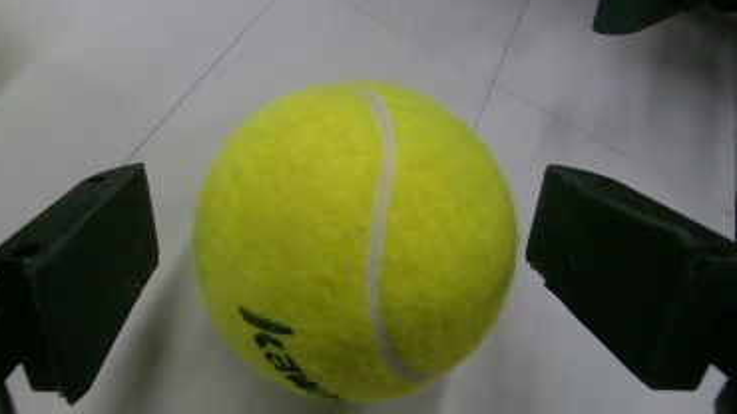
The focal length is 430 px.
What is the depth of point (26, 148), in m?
0.123
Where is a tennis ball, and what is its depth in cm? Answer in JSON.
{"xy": [357, 229], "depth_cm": 6.4}
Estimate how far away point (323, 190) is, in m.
0.065
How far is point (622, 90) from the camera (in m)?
0.190
